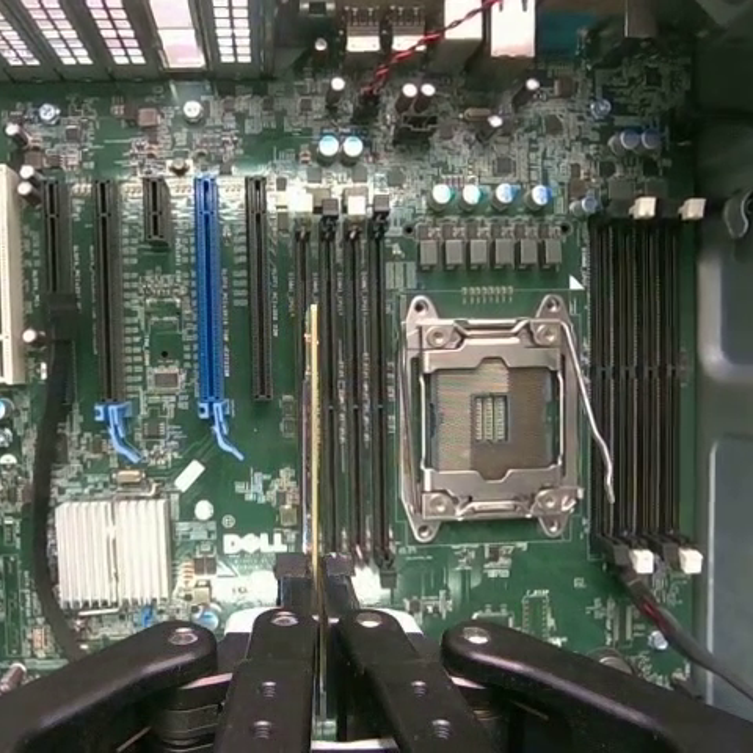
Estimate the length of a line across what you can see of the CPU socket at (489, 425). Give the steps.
Real span ~ 8.3 cm
Edges: (486, 320), (492, 519)
Span in pixels = sqrt((492 - 486)**2 + (519 - 320)**2) = 199 px
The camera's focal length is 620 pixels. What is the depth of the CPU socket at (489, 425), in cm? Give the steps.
Distance from the camera = focal length * real span / span in pixels = 620 * 8.3 / 199 = 25.9 cm
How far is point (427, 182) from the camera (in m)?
0.256
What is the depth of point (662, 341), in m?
0.260
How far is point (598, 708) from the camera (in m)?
0.083
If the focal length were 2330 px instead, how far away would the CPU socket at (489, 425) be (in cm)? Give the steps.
Distance from the camera = focal length * real span / span in pixels = 2330 * 8.3 / 199 = 97.2 cm
